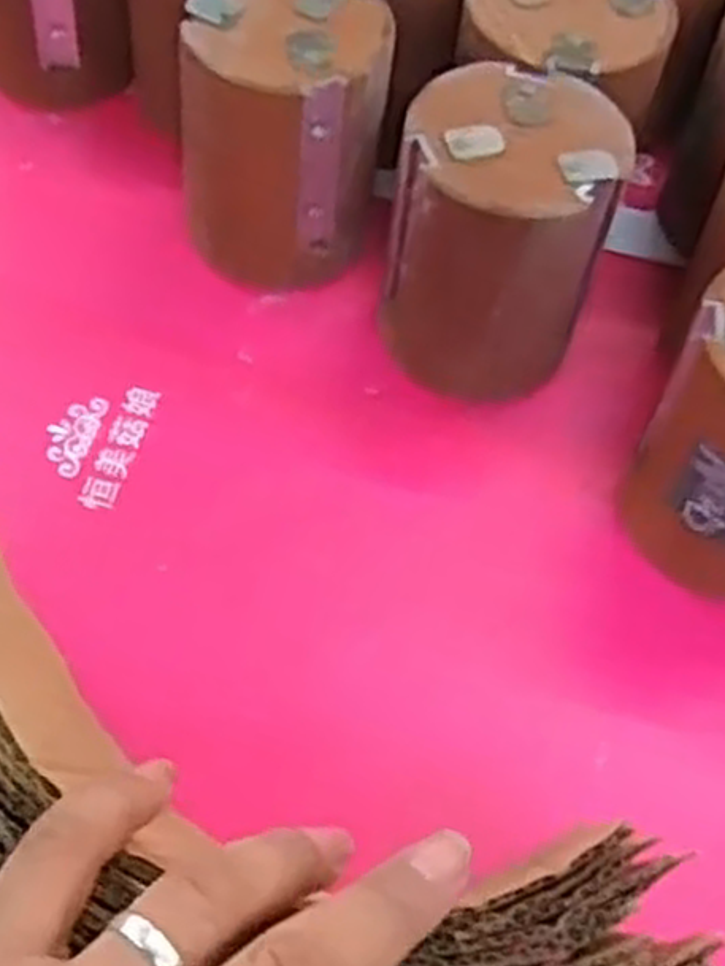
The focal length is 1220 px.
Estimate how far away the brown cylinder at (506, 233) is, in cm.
47.1
